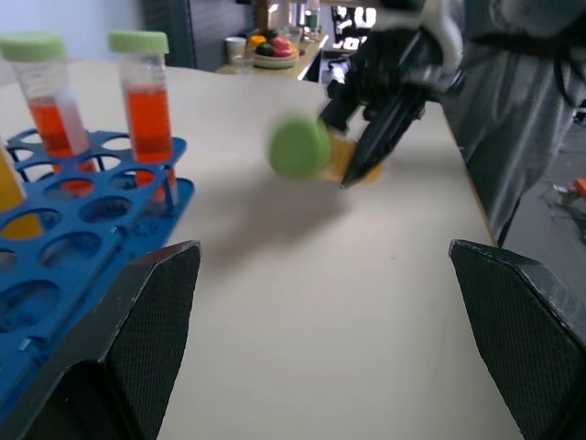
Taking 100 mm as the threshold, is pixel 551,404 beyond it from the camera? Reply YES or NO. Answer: NO
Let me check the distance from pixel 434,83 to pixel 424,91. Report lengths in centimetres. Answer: 0.8 cm
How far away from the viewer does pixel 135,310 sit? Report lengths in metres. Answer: 0.063 m
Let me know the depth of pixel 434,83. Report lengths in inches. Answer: 9.7 in
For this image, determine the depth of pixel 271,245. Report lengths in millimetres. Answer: 254 mm
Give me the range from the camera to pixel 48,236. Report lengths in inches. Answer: 7.1 in
